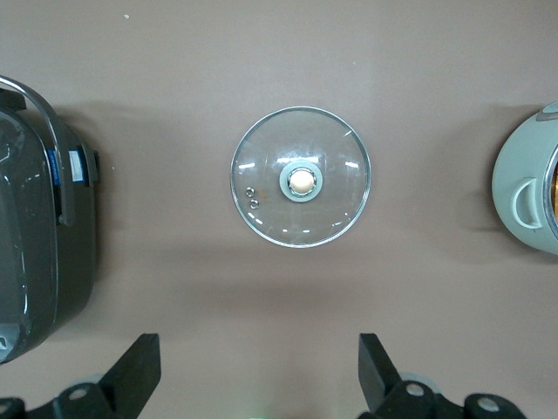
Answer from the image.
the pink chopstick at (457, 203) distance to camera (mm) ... No pink chopstick in view.
distance from camera to point (508, 375) (mm) ... 635
range to point (356, 347) (mm) ... 623
the lid at (301, 213) depth value (mm) ... 590
